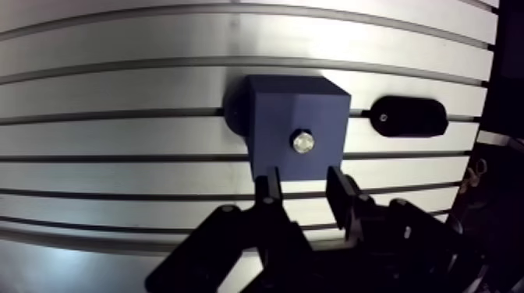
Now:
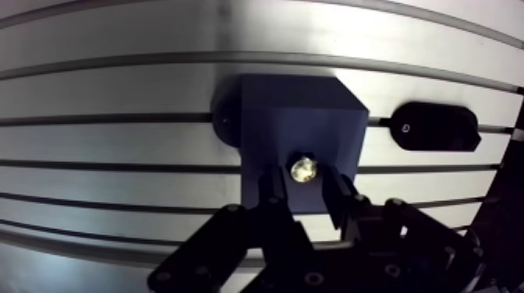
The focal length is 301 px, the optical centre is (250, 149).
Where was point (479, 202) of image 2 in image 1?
[457, 187]
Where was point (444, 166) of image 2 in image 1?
[421, 153]
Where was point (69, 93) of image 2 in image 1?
[94, 91]
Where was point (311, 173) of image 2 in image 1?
[309, 145]
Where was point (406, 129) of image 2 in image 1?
[384, 118]
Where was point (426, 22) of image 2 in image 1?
[397, 29]
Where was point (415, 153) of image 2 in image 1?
[393, 141]
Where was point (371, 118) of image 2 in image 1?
[354, 110]
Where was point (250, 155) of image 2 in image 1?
[261, 133]
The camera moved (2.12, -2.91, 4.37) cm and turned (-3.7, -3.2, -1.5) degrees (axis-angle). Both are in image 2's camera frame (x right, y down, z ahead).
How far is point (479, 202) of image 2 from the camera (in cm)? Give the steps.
In image 1: (457, 187)
Lens distortion: too large to triangulate
Depth ≈ 30.2 cm
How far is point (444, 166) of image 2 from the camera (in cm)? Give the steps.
In image 1: (421, 153)
Lens distortion: too large to triangulate
Depth ≈ 27.7 cm
